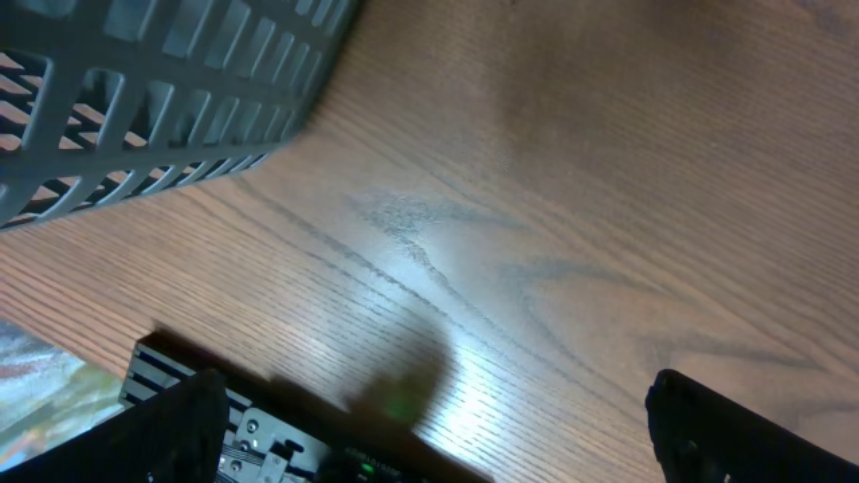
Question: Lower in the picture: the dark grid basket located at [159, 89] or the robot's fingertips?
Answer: the robot's fingertips

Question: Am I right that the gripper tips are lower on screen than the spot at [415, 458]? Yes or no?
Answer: no

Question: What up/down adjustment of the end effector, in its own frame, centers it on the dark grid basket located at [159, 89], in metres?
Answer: up by 0.05

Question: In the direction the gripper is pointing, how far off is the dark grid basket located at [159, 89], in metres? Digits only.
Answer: 0.09

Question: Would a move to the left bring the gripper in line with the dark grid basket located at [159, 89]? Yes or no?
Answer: yes

